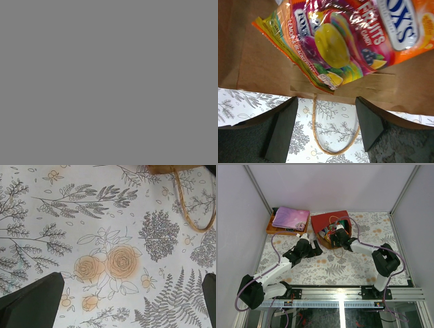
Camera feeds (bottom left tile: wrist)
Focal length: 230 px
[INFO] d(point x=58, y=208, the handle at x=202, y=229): 19.3 centimeters
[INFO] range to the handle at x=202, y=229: 31.1 centimeters
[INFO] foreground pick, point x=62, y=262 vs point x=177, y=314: point x=62, y=262
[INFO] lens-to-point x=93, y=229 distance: 25.7 centimeters
